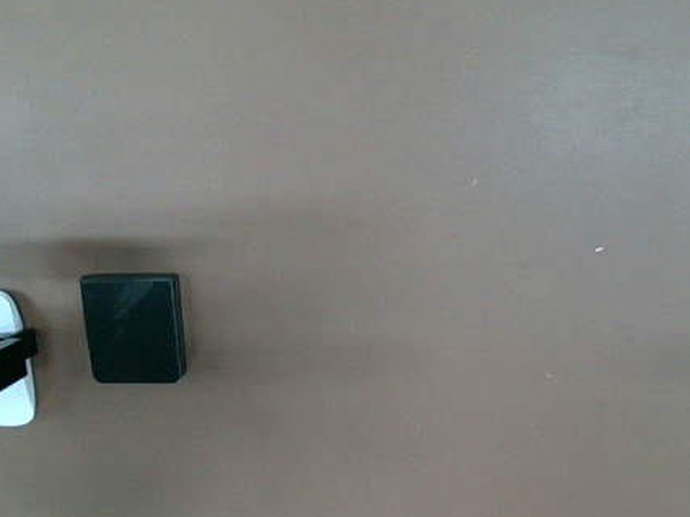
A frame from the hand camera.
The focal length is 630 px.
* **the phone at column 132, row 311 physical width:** 0.074m
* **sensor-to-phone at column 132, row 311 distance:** 0.466m
